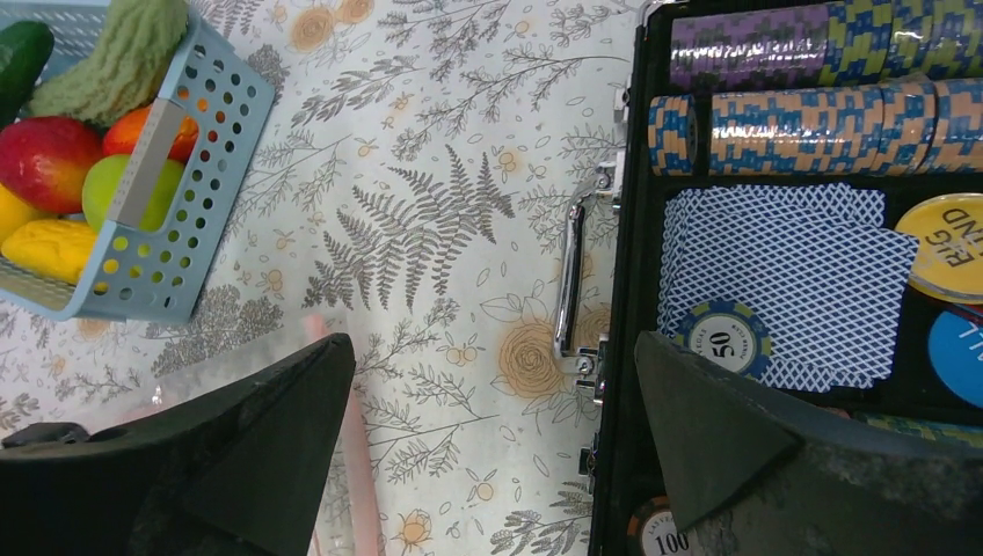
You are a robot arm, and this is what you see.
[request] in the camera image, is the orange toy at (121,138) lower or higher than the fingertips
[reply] higher
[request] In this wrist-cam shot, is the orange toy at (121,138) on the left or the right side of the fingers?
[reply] left
